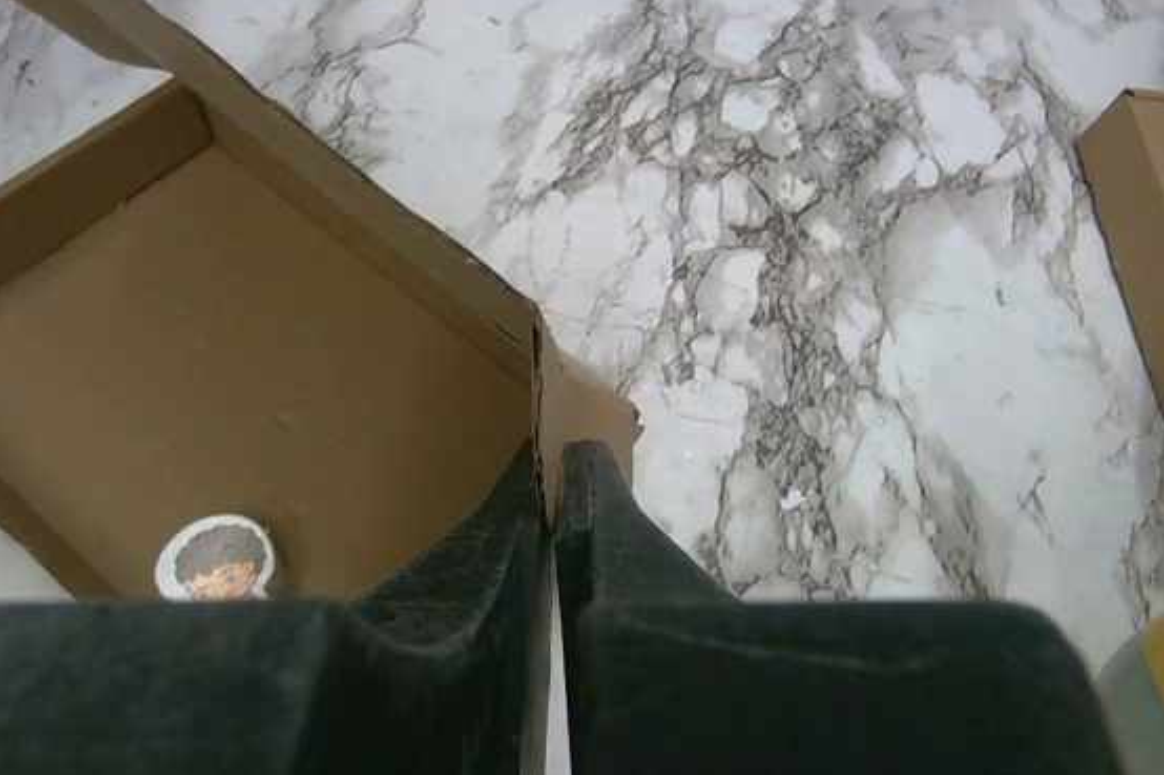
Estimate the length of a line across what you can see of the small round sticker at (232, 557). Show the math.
Actual size ≈ 3.1 cm
Edge pixels: (158, 557), (276, 557)
Size in the image = 276 − 158 = 118 px
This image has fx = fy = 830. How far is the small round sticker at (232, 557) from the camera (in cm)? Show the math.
Depth = focal length × actual size ÷ size in the image = 830 × 3.1 ÷ 118 = 21.8 cm
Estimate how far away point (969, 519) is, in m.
0.278
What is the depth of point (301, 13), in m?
0.354
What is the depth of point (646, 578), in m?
0.084
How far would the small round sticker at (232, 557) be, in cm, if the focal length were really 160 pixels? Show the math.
Depth = focal length × actual size ÷ size in the image = 160 × 3.1 ÷ 118 = 4.2 cm
